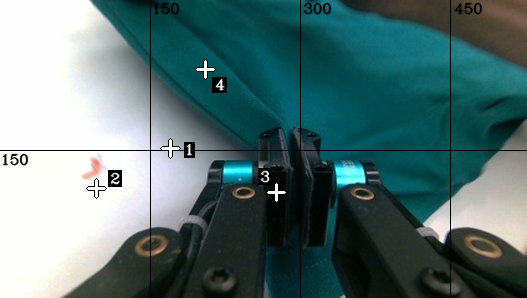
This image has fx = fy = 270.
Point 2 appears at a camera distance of 0.120 m.
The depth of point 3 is 0.084 m.
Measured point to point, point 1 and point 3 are 0.077 m apart.
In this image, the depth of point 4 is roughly 0.120 m.
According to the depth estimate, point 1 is 0.139 m from the camera.
